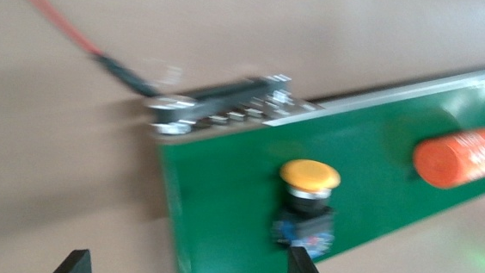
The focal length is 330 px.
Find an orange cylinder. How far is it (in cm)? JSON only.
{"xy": [451, 160], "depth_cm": 31.1}
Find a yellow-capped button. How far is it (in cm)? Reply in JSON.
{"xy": [309, 198], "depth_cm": 26.7}
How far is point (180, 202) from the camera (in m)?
0.242
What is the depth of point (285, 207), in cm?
27.9
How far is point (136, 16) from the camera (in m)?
0.255
